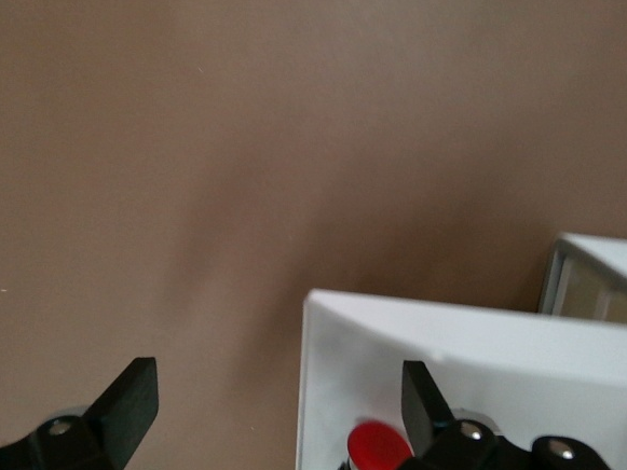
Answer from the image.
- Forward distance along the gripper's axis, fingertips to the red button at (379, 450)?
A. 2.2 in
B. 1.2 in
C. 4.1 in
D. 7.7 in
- A
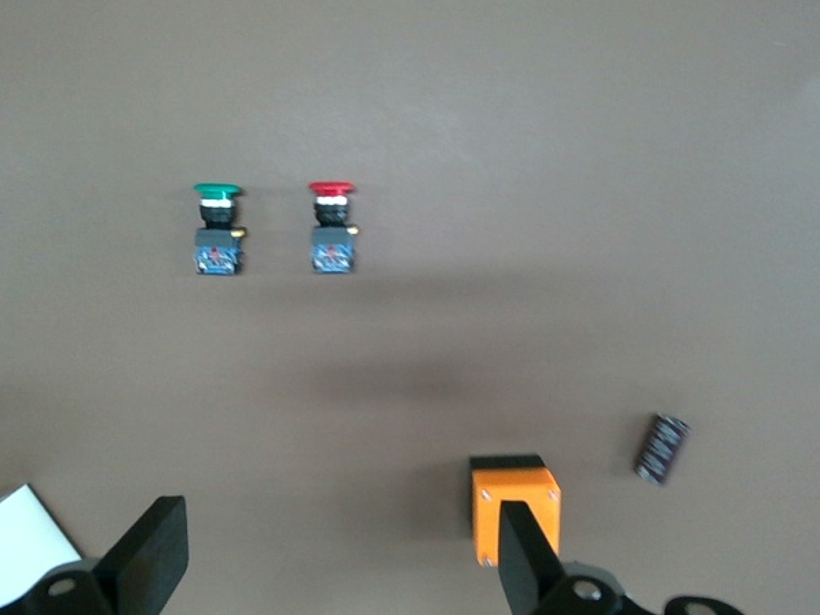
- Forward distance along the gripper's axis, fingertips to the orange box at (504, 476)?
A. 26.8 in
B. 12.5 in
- B
